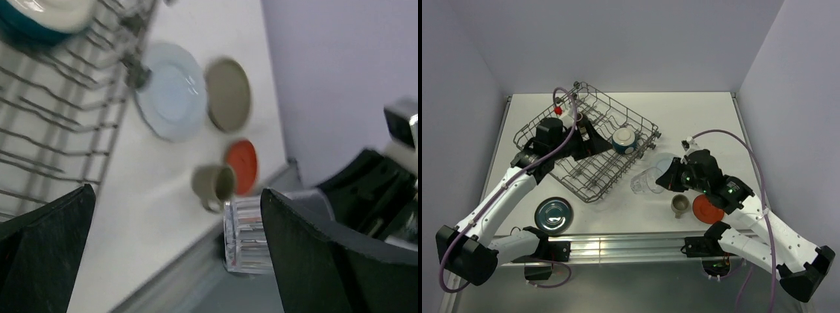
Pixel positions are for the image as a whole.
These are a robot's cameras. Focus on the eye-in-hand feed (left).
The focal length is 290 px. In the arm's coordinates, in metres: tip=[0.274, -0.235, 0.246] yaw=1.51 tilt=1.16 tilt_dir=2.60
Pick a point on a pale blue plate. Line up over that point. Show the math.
Pale blue plate: pixel (171, 100)
Spot straight below the gripper: (24, 183)
Error right in the picture ≈ 0.203 m
Error up in the picture ≈ 0.128 m
Picture right, in the arm's axes = (cos(yaw), sin(yaw)) = (cos(1.51), sin(1.51)) = (0.061, 0.998)
Picture up, in the arm's axes = (-sin(yaw), cos(yaw)) = (-0.998, 0.061)
Move = error right · picture right + error up · picture up = 0.203 · (0.061, 0.998) + 0.128 · (-0.998, 0.061) = (-0.115, 0.210) m
New position = tip + move = (0.274, -0.235) + (-0.115, 0.210) = (0.159, -0.025) m
Distance to move = √((-0.115)² + 0.210²) = 0.239 m
Lined up before moving (within 0.02 m)? 0.239 ≥ 0.02, so no
